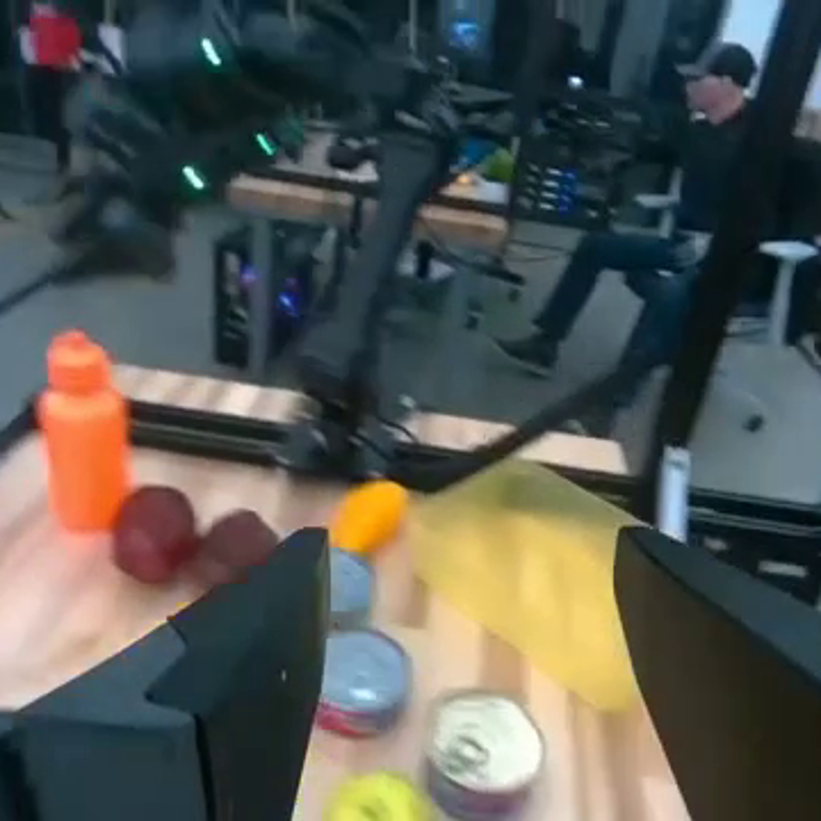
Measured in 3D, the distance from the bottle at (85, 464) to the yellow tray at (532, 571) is 45 cm.
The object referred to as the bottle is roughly 20 cm long.
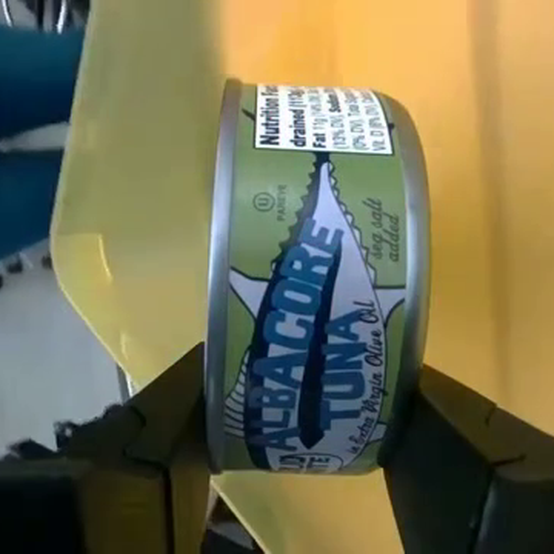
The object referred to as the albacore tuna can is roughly 7 cm long.
